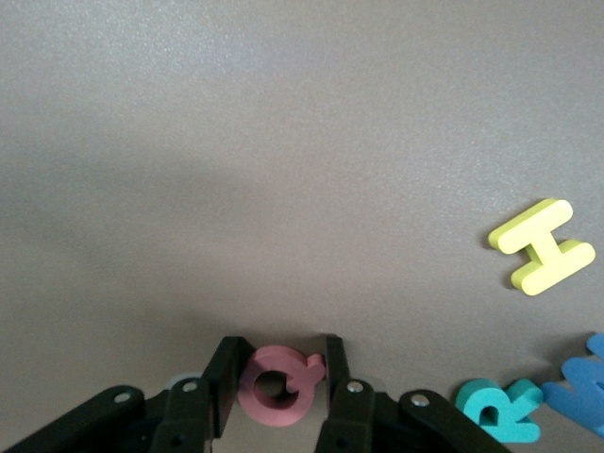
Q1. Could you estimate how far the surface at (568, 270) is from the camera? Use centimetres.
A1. 14.4

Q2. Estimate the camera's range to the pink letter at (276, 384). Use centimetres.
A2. 15.7

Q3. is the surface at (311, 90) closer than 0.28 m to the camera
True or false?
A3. true

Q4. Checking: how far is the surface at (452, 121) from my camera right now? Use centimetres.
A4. 14.4

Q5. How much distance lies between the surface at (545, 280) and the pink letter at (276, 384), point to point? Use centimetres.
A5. 11.8

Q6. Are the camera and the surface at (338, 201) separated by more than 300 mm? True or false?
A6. false

